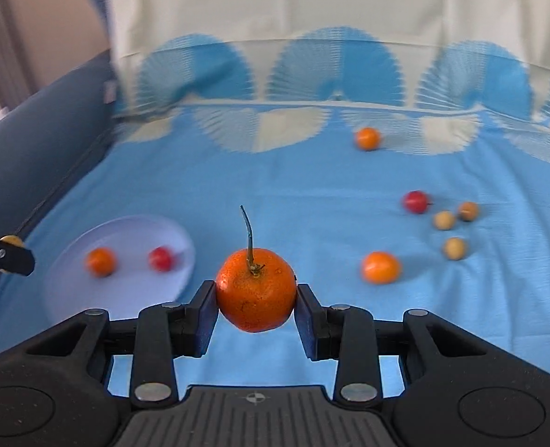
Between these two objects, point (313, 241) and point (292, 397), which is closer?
point (292, 397)

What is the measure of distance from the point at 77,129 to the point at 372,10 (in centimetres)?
60.7

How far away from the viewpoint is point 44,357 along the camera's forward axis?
6.2 cm

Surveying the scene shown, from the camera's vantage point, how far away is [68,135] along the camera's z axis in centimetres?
55.6

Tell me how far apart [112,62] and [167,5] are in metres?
0.21

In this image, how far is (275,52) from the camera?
0.62 metres

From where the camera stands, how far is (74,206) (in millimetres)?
520

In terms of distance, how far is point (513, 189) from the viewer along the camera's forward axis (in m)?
0.44

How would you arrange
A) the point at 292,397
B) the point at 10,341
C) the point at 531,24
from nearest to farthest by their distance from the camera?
1. the point at 292,397
2. the point at 10,341
3. the point at 531,24

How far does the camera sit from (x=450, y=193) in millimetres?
455

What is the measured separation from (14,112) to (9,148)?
13.2cm

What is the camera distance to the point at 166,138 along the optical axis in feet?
2.09

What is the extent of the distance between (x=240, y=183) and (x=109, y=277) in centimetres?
23.8

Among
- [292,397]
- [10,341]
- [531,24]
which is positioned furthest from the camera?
[531,24]

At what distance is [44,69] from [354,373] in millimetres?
1258

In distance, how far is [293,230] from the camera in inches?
17.50

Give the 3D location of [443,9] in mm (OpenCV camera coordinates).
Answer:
(328, -402, 519)

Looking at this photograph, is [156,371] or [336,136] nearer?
[156,371]

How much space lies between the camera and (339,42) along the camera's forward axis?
59.4 centimetres

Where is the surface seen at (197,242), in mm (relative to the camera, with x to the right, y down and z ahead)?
(-99, 25, 446)

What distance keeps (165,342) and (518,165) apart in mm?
600

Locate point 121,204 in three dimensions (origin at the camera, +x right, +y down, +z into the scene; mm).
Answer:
(-244, -29, 520)
